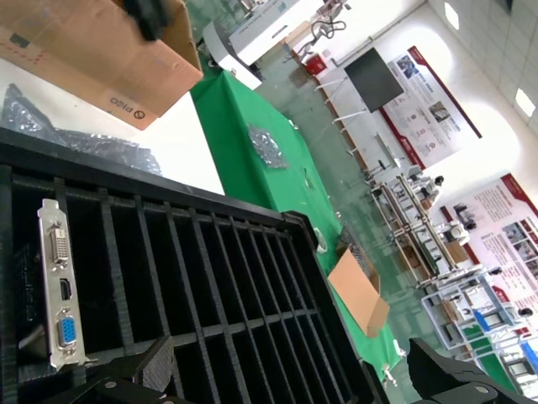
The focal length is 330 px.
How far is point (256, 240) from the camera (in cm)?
53.0
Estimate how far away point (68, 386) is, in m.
0.215
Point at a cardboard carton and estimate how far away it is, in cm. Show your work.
Pixel: (357, 288)
Edges: (341, 258), (383, 323)
Span in pixels = √((383 − 341)² + (323 − 258)²) = 77 px
Actual span ≈ 28.6 cm
Depth = focal length × actual span ÷ span in pixels = 330 × 28.6 ÷ 77 = 122.6 cm
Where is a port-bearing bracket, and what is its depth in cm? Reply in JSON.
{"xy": [64, 328], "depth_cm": 19.6}
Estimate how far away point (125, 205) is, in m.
0.328
